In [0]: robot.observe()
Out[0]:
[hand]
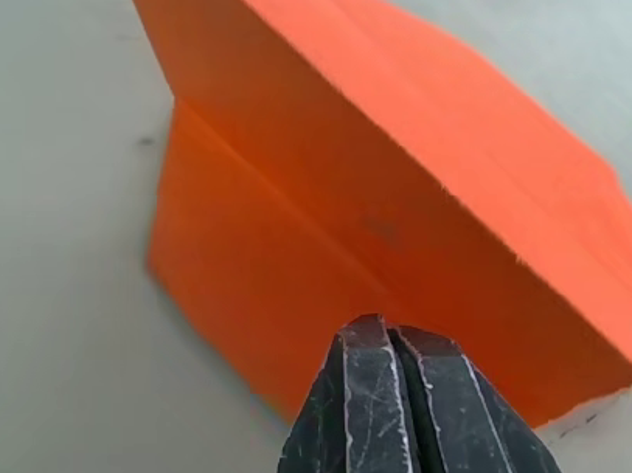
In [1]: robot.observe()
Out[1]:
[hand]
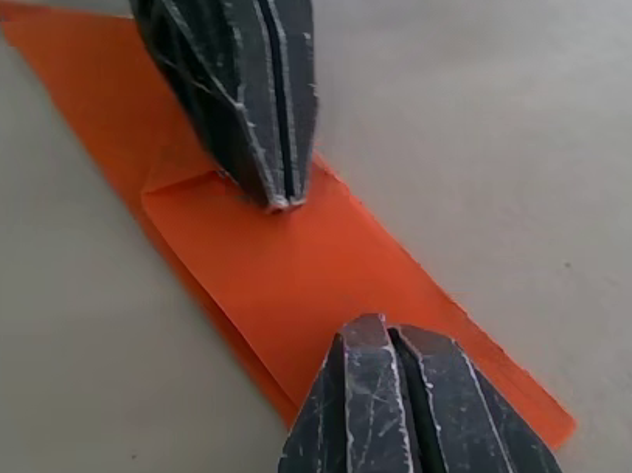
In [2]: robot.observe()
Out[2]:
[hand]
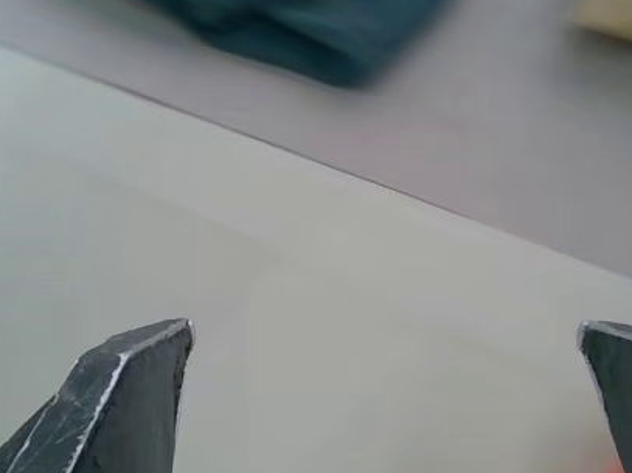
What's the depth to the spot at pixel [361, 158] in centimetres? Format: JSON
{"result_cm": 29.0}
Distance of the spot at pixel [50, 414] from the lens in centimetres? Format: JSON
{"result_cm": 6.9}
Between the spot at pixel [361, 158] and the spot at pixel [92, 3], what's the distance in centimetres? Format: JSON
{"result_cm": 18.8}
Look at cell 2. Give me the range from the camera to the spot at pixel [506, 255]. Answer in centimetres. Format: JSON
{"result_cm": 26.1}
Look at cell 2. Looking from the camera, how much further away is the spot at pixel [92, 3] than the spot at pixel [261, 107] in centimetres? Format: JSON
{"result_cm": 4.7}
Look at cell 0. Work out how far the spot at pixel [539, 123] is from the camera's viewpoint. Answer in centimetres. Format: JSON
{"result_cm": 15.9}
